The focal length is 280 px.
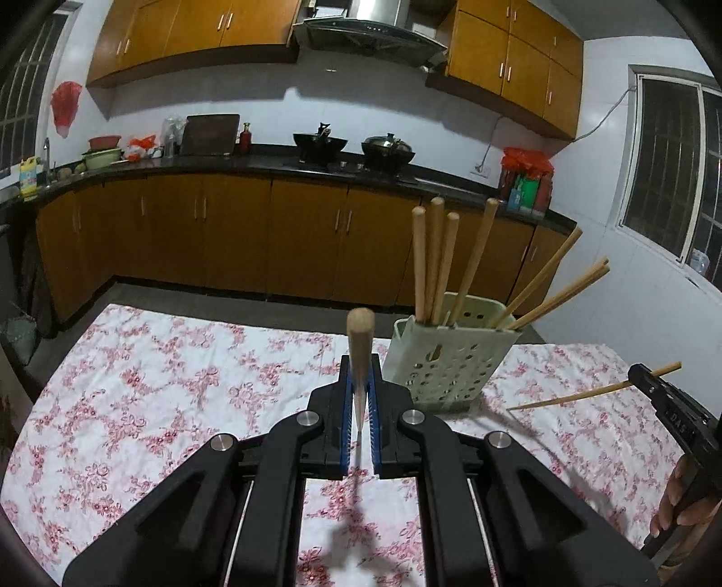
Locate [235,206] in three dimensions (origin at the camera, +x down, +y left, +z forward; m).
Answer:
(-0.442, 0.632, 1.269)

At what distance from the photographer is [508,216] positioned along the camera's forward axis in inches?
56.67

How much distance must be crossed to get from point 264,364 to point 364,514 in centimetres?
22.8

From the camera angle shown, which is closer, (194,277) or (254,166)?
(254,166)

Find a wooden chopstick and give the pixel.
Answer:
(360, 332)

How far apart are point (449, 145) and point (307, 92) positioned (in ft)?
3.452

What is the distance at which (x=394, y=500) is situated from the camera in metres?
0.217

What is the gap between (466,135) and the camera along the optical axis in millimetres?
1701

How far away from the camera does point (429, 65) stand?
1.345 metres

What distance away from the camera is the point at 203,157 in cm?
138.3

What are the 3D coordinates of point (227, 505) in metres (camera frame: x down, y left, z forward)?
(0.051, 0.032, 0.047)

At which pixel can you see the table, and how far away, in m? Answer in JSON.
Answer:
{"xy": [135, 383], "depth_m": 0.253}

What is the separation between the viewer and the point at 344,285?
1579mm

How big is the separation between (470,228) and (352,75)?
1281 millimetres

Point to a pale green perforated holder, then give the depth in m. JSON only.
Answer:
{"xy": [446, 366], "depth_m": 0.280}

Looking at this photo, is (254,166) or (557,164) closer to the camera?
(254,166)

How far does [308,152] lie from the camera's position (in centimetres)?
138.6

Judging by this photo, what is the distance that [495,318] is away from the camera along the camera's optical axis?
0.303m

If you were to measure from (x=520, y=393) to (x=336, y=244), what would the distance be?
47.34 inches

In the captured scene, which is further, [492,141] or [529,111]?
[492,141]
